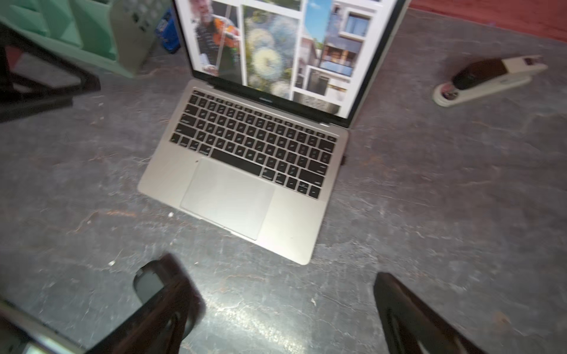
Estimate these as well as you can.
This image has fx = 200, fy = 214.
the laptop forward offset from the gripper tips along the tool axis: 262 mm.
the laptop offset left or right of the fingertips: 7 mm right.
the laptop up/down offset (gripper frame): 96 mm up.
